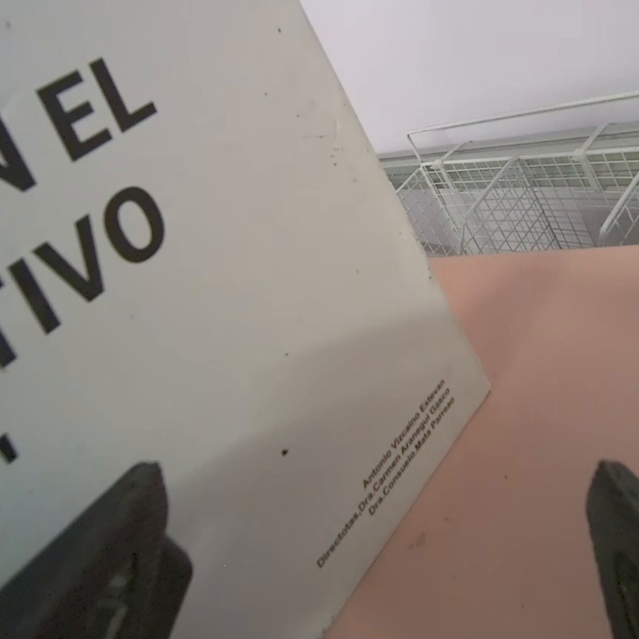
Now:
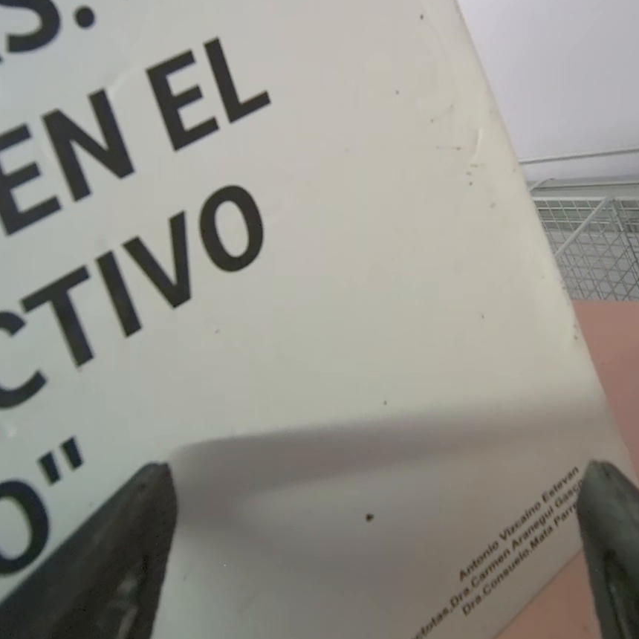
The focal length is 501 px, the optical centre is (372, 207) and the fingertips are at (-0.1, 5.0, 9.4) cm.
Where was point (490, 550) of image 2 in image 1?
[384, 459]
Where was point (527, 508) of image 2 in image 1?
[409, 419]
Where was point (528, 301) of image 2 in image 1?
[390, 256]
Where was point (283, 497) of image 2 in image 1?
[209, 448]
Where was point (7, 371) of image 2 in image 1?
out of view
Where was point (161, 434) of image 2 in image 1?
[92, 414]
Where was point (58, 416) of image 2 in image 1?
out of view
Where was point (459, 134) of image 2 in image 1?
[321, 124]
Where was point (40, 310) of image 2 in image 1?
out of view
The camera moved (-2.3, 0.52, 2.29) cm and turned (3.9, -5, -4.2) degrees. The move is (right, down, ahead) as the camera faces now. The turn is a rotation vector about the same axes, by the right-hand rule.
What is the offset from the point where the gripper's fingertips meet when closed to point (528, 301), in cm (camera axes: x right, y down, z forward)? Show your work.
Match in image 1: (390, 256)
Lens distortion: small
Without the rotation = (390, 256) rotated by (-3.9, 5, 4.2) degrees = (429, 294)
Disparity in x = 429 - 528 = -99 px
Pixels from centre = 429 - 372 = 57 px
Depth = (focal length × move right - pixels from centre × move ahead) / disparity = (501 × (-2.3) - 57 × 2.29) / (-99) = (-1152.3 - 130.53) / (-99) = -1282.83 / (-99) = 13.0 cm
Right of the camera = (x - centre x) × depth / focal length = (528 - 372) × 13.0 / 501 = 4.0 cm
Down from the camera = (y - centre y) × depth / focal length = (301 - 207) × 13.0 / 501 = 2.4 cm
From the fingertips = (right, down, depth) - fingertips = (4.0, 2.4, 13.0) - (-0.1, 5.0, 9.4) = (4.1, -2.6, 3.6) cm
Between the fingers? no
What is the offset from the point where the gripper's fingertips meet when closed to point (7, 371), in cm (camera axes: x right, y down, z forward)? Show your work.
Match in image 1: out of view, so can't triangulate
Estimated depth ≈ 9.1 cm
Right of the camera ≈ -6.6 cm
Down from the camera ≈ 2.8 cm
From the fingertips = (right, down, depth) - fingertips = (-6.6, 2.8, 9.1) - (-0.1, 5.0, 9.4) = (-6.5, -2.2, -0.3) cm
Between the fingers? no
